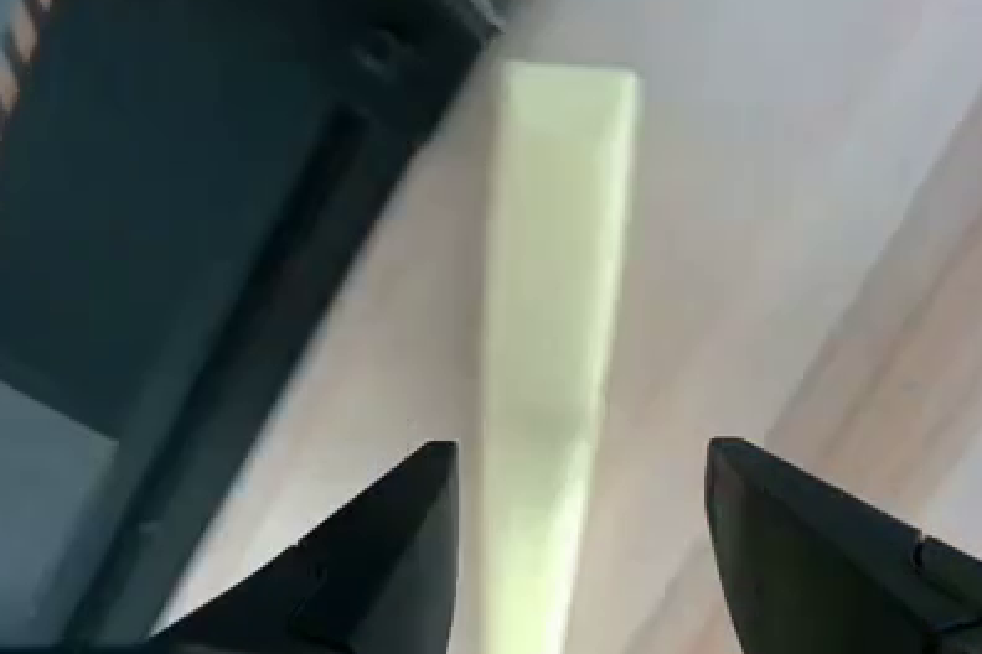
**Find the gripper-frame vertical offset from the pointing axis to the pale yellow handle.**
Up by 0.007 meters

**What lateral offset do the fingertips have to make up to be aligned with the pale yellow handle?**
Left by 0.007 meters

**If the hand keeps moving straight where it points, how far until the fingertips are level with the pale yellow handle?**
0.019 meters

